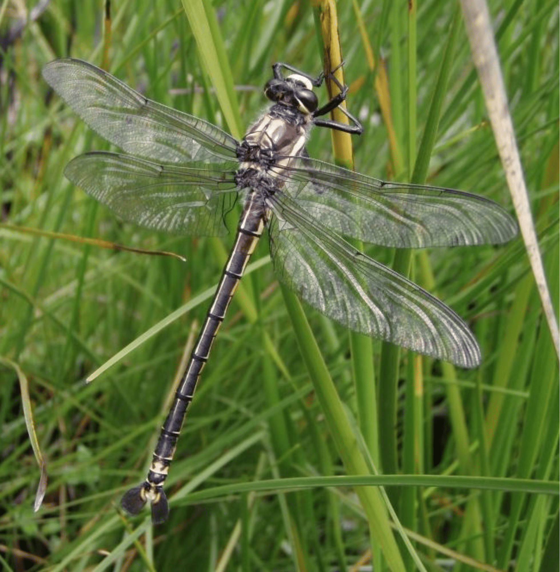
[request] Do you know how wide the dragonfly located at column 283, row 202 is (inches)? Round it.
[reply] ~4 inches
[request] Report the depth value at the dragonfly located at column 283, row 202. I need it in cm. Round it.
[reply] ~20 centimeters
